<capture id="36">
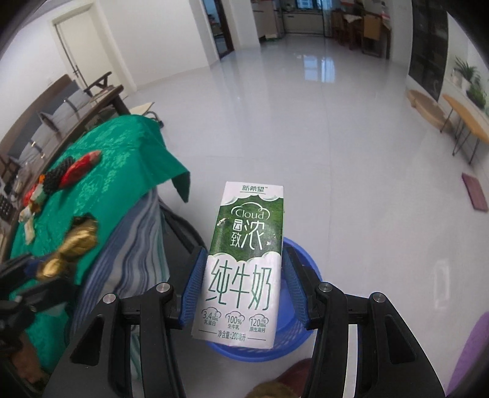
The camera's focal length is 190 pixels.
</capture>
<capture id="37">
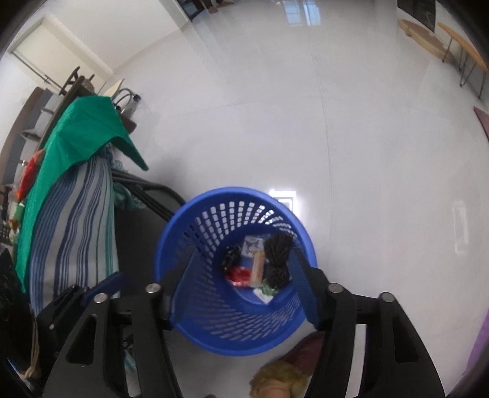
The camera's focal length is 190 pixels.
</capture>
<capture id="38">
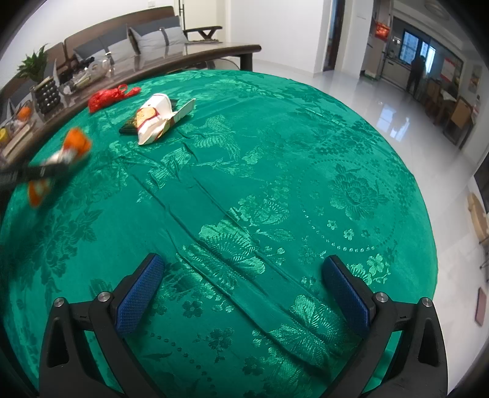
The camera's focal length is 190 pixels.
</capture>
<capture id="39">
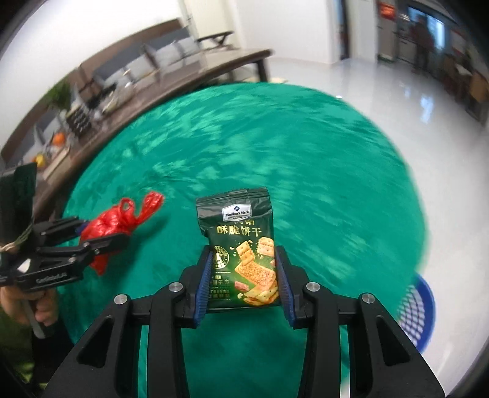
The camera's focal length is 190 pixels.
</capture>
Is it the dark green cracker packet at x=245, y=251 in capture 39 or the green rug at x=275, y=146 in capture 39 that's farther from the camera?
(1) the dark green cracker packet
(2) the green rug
2
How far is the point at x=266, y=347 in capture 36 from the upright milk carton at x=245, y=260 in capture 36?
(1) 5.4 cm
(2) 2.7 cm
1
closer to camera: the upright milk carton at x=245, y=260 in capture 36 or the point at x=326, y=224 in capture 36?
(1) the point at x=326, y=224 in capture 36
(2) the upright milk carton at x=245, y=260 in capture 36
2
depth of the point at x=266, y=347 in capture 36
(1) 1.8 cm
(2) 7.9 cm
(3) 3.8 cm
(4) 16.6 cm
2
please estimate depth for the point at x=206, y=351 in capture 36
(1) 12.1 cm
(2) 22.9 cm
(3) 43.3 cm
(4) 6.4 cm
3
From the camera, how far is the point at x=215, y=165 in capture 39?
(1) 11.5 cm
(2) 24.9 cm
2
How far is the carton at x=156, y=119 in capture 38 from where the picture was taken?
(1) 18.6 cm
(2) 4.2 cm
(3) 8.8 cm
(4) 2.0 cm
1
